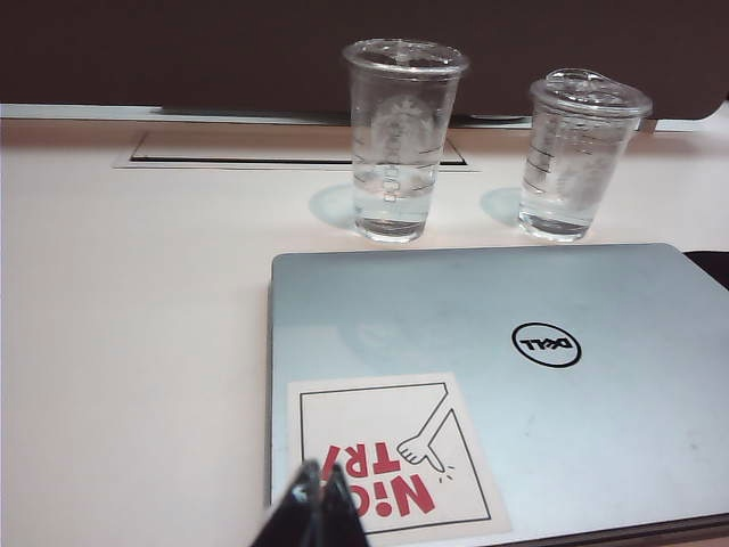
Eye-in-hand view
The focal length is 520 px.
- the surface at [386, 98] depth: 377 mm
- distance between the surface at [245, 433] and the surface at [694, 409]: 239 mm
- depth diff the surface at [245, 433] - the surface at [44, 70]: -337 mm
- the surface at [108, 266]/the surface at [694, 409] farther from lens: The surface at [108, 266]
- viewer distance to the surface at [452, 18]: 640 mm
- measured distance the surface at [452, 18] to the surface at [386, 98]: 334 mm
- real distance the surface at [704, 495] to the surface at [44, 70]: 737 mm
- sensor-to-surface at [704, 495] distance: 234 mm
